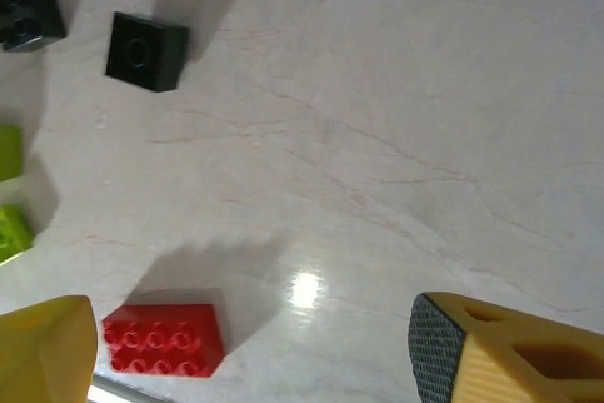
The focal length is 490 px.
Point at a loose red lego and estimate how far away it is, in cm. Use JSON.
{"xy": [163, 339], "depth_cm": 25.5}
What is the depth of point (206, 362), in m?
0.252
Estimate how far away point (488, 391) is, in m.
0.066
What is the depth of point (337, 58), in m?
0.217
